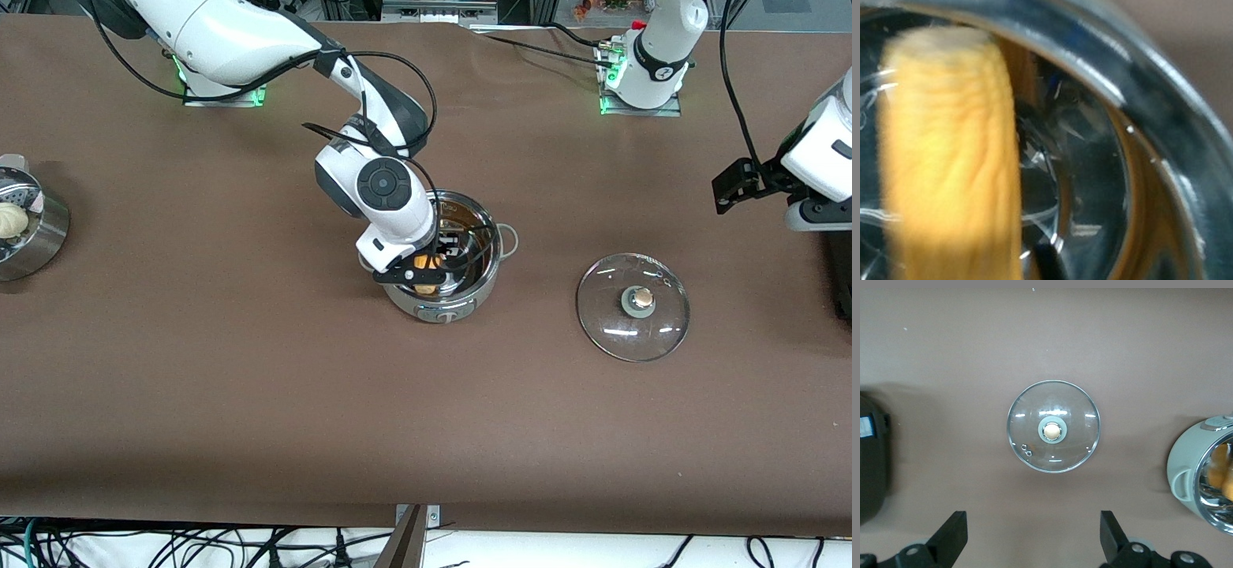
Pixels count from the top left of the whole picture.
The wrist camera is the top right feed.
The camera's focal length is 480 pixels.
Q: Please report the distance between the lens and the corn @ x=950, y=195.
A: roughly 15.9 centimeters
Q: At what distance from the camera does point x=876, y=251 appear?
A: roughly 22.6 centimeters
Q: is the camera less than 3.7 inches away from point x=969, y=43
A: no
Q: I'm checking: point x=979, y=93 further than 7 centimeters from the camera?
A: yes
